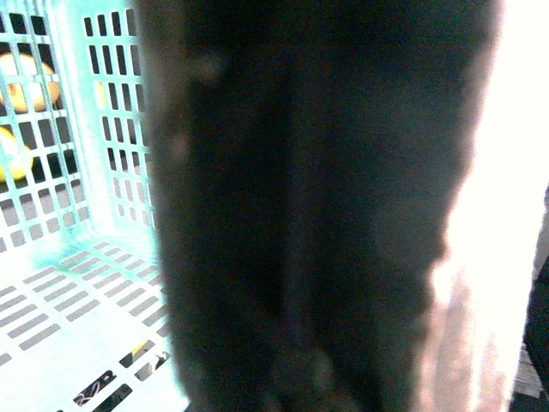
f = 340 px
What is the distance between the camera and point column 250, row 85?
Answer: In this image, the depth of point column 250, row 85 is roughly 7.9 cm.
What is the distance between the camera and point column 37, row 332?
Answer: In this image, the depth of point column 37, row 332 is roughly 23.5 cm.
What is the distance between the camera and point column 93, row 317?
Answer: In this image, the depth of point column 93, row 317 is roughly 24.8 cm.
